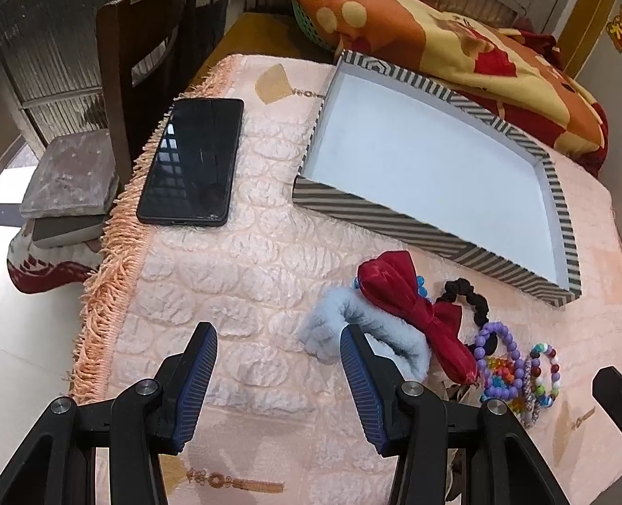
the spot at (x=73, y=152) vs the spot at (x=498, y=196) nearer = the spot at (x=498, y=196)
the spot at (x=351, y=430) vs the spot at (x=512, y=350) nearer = the spot at (x=351, y=430)
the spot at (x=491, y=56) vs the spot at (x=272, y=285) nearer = the spot at (x=272, y=285)
